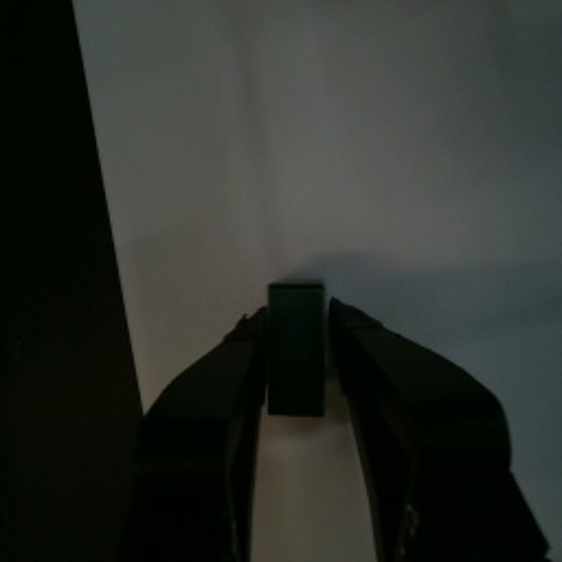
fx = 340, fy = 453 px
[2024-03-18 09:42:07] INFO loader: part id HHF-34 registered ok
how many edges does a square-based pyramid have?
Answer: a square-based pyramid has eight edges.
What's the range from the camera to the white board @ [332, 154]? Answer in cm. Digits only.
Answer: 15
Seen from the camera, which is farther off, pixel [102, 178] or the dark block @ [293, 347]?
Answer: pixel [102, 178]
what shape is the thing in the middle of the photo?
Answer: it looks like an upright rectangle.
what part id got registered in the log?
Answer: HHF-34
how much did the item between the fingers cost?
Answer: can't tell from a photo
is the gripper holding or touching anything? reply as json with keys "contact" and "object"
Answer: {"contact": true, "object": "small dark green block"}
